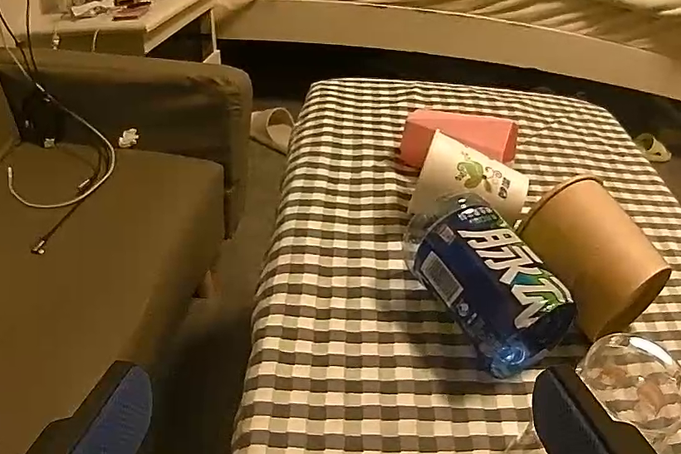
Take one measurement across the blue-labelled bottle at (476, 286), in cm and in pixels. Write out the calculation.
Physical size ≈ 6.1 cm
Endpoints: (448, 309), (528, 247)
Size in the image = √((528 - 448)² + (309 - 247)²) = 101 px
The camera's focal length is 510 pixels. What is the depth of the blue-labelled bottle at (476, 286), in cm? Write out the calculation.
Depth = focal length × physical size / size in the image = 510 × 6.1 / 101 = 30.8 cm
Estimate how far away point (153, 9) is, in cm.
105.0
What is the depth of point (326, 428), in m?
0.265
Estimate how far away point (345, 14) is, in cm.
142.6
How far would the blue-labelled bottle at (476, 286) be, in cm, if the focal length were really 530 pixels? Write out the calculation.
Depth = focal length × physical size / size in the image = 530 × 6.1 / 101 = 32.0 cm
